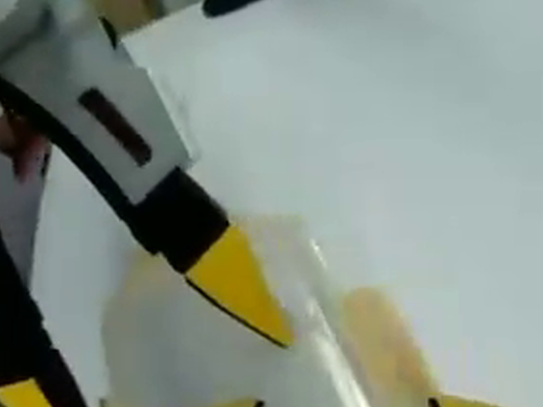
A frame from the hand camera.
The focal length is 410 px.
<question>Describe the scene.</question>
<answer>A gripper with pointed fingertips is seen above a plain white surface. Below it is something see-through and shiny, with tan or pale orange patches around it. The picture is somewhat blurry.</answer>
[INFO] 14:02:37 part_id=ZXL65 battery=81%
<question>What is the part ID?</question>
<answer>It's ZXL65</answer>
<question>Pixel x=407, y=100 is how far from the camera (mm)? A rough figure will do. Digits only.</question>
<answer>312</answer>
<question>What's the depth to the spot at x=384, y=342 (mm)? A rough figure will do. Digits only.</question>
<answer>202</answer>
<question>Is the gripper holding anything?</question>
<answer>It doesn't appear to be holding anything, though one finger's tip is over or against something clear and shiny.</answer>
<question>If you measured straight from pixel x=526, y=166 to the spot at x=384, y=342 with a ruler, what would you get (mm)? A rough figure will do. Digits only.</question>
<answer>160</answer>
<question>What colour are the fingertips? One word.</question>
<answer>Yellow</answer>
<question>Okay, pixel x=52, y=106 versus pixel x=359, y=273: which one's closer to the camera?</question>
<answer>pixel x=52, y=106</answer>
